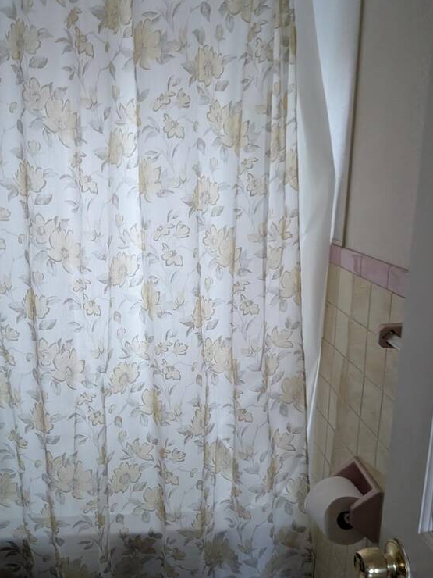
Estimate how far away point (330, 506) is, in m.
1.236
